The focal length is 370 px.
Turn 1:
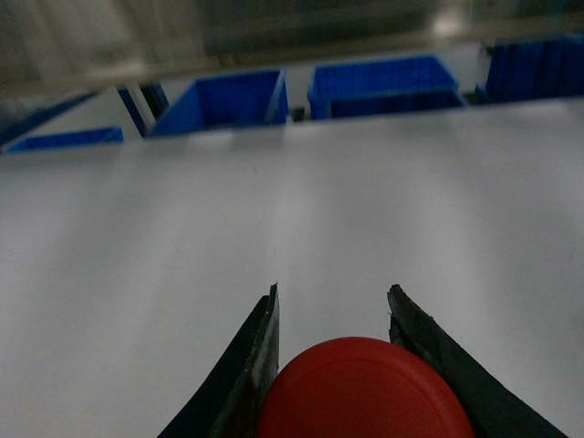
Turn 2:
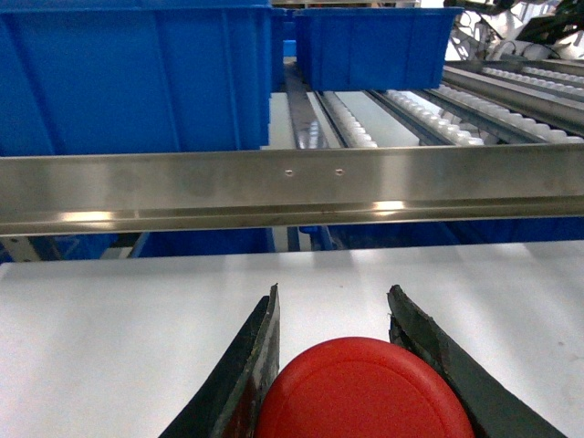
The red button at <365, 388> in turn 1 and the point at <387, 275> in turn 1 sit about 19.5 cm from each other.
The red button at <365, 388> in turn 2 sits 6.6 cm from the camera.
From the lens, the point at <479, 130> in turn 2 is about 74.3 cm away.
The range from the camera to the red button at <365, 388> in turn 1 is 6.3 cm.
